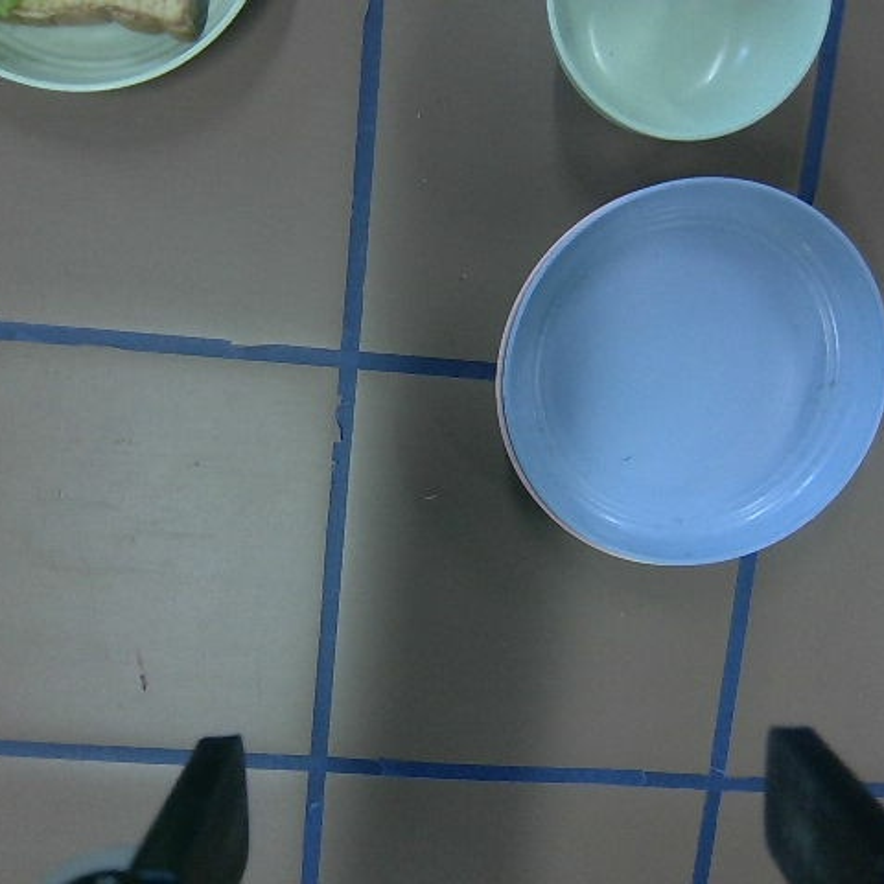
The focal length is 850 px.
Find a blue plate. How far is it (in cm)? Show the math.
Location: (697, 350)
Edge pixels: (694, 179), (694, 562)
Size in pixels = 562 − 179 = 383 px
Real size ≈ 20.5 cm
Depth = focal length × real size ÷ size in pixels = 850 × 20.5 ÷ 383 = 45.5 cm
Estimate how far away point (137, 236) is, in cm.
45.6
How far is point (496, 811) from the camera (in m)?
0.52
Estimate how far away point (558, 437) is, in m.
0.48
